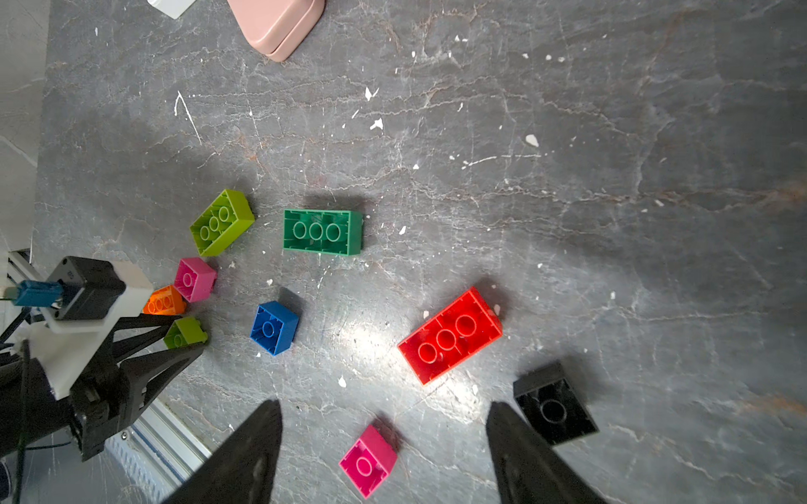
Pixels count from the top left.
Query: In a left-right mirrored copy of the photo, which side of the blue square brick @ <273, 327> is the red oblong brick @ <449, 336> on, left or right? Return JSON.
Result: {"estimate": "left"}
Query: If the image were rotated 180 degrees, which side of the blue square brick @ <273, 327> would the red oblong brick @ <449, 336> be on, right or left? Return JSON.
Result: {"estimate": "left"}
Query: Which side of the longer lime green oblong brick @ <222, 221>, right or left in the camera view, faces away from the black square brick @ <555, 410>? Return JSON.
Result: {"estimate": "left"}
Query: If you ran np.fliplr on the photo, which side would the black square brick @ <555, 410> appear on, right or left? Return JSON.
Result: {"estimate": "left"}
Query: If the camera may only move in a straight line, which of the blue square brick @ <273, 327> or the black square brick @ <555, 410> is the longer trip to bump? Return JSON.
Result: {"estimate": "the blue square brick"}
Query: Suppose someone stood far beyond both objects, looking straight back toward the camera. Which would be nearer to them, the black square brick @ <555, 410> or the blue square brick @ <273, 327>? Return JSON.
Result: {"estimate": "the blue square brick"}
